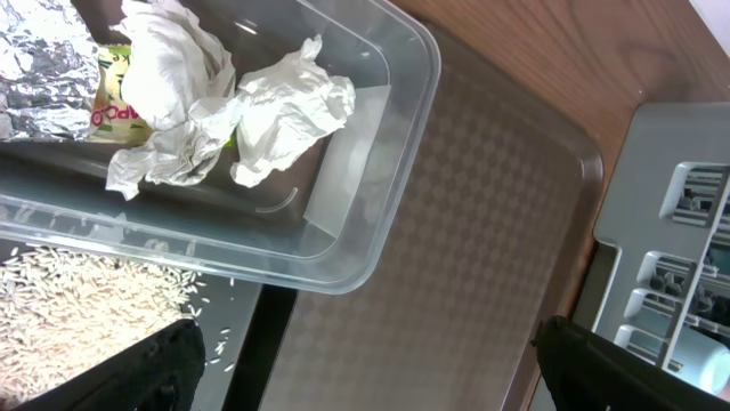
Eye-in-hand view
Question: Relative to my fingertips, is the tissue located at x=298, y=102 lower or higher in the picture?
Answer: higher

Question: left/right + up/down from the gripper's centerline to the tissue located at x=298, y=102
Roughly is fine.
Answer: 3 centimeters left, 4 centimeters up

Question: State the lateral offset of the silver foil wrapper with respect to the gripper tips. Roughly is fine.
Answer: 15 centimeters left

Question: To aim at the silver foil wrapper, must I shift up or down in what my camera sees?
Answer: up

